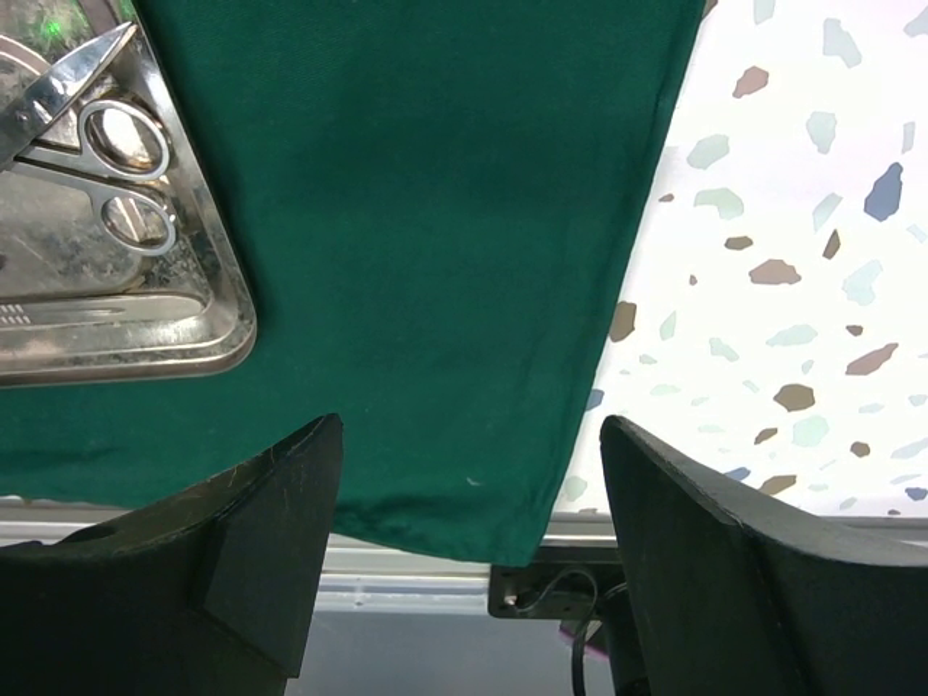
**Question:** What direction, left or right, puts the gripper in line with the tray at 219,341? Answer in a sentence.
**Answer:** From the hand's current position, the tray at 219,341 is to the left.

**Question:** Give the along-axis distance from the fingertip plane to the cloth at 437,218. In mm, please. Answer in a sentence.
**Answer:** The axial distance from the jaws to the cloth at 437,218 is 88mm.

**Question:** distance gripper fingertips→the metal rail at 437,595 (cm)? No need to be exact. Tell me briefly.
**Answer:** The metal rail at 437,595 sits 26cm from the gripper's fingertips.

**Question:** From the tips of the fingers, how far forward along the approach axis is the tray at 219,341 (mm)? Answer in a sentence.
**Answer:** Projected onto the approach axis, the distance from the fingertips to the tray at 219,341 comes to 74mm.

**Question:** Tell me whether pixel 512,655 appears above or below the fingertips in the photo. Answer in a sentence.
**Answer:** In the photo, pixel 512,655 is below the fingertips.

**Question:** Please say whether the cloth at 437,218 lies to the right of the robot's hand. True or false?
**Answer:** false

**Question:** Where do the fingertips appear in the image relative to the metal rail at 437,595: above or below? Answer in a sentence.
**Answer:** The fingertips appear above the metal rail at 437,595 in the image.

